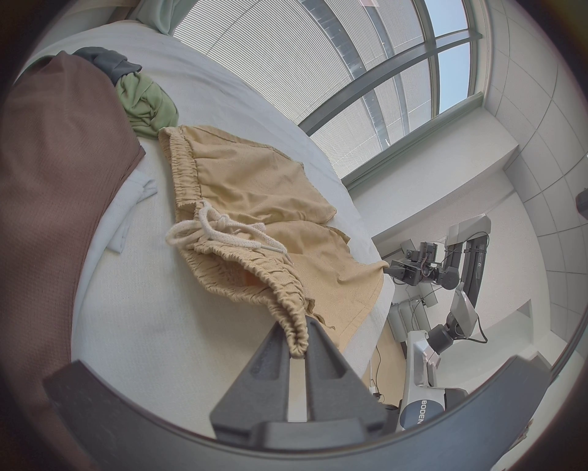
### Quick one: depth of the surface at (423, 239) (cm)? Return JSON.
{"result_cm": 204.8}

### camera distance: the surface at (397, 199) less than the surface at (217, 325)? Return JSON.
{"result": false}

### Can you tell how far the surface at (338, 193) is from the camera (cm)? Return JSON.
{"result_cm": 91.8}

